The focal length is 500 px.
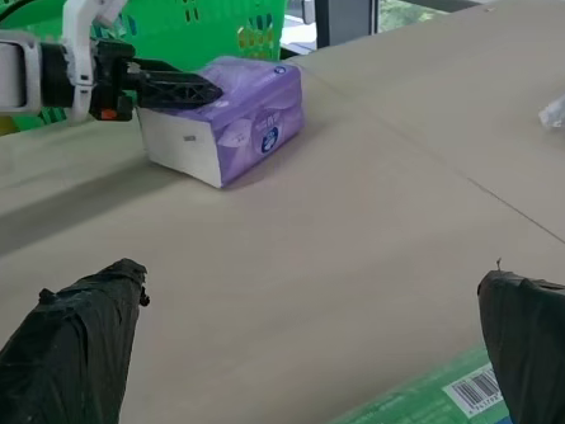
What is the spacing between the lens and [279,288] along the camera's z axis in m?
0.315

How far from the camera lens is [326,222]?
368 mm

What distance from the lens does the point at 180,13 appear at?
58.2 cm

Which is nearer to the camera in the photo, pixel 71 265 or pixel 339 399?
pixel 339 399

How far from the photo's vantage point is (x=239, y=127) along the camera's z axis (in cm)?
40.9

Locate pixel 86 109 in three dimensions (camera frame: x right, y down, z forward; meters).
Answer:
(-0.153, -0.080, 0.388)

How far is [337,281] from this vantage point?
1.036ft

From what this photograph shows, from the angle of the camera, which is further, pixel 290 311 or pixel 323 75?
pixel 323 75

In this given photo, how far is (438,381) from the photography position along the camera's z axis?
0.671ft

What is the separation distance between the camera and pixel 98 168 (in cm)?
47.7

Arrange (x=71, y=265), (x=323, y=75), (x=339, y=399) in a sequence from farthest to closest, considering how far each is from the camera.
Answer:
(x=323, y=75), (x=71, y=265), (x=339, y=399)

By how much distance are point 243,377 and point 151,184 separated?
0.230 m

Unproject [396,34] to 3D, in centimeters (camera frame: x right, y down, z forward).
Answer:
(14.9, -23.2, 67.9)

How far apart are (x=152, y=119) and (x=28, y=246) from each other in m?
0.145

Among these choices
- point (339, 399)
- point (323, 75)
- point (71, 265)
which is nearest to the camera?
point (339, 399)

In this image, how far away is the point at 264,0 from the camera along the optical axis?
619mm

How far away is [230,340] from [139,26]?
1.388 ft

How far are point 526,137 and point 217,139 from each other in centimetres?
25.8

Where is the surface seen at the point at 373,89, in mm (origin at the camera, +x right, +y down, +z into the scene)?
(97, -130, 549)

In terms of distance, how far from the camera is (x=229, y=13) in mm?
607

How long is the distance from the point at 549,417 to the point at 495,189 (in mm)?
327
